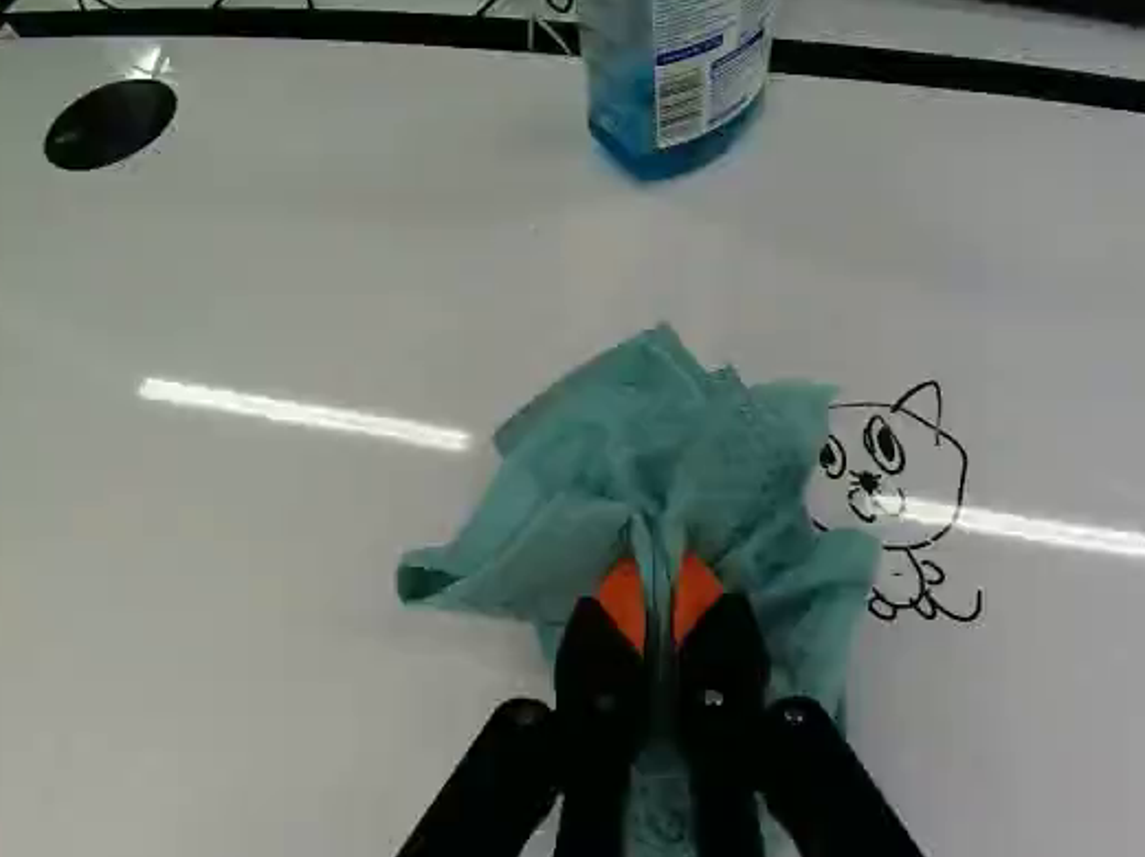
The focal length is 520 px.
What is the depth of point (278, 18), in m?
0.37
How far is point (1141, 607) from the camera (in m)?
0.22
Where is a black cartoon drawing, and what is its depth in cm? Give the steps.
Location: (891, 475)
Edges: (881, 403), (901, 611)
Size in pixels = √((901 - 881)² + (611 - 403)²) = 209 px
Real size ≈ 10.0 cm
Distance from the camera = focal length × real size / size in pixels = 520 × 10.0 / 209 = 24.9 cm
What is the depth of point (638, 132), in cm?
28.4
